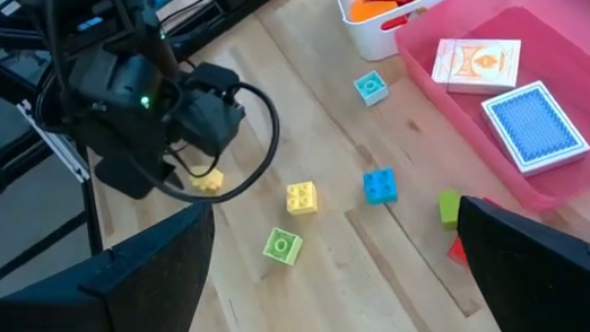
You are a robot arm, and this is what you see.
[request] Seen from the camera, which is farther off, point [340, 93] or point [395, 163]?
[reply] point [340, 93]
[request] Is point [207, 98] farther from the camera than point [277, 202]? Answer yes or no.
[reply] no
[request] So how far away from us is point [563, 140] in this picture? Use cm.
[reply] 35 cm
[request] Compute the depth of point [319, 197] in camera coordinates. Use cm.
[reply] 45 cm
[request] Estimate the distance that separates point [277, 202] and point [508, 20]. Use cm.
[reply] 37 cm
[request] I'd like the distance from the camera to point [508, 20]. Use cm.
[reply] 45 cm
